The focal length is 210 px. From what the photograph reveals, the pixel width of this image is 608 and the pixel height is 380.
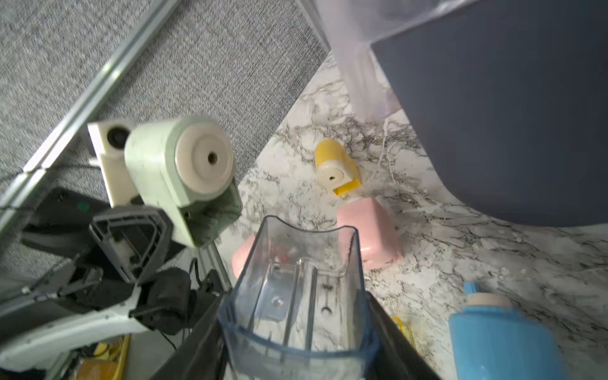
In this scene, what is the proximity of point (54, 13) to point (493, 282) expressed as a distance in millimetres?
852

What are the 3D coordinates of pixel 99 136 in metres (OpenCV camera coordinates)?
(-0.172, -0.039, 0.186)

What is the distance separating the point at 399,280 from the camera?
265mm

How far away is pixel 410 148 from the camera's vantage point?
34.7 centimetres

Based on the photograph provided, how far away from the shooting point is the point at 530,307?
0.19 meters

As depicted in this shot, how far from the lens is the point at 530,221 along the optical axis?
20.6 cm

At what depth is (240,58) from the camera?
0.65m

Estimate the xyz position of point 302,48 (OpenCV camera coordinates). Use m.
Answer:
(0.022, -0.441, 0.737)

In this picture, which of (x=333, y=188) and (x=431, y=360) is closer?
(x=431, y=360)

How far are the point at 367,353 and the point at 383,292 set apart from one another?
234 mm

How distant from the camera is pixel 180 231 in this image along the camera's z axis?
0.15m

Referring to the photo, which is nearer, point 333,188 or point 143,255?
point 143,255

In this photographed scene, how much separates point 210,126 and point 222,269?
0.45 metres

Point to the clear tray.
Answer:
(295, 263)

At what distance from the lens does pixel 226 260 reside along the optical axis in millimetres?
529

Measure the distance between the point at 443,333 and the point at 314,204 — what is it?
0.26m

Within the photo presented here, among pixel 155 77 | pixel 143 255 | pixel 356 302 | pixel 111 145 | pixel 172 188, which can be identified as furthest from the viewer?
pixel 155 77

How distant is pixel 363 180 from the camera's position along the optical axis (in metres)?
0.38
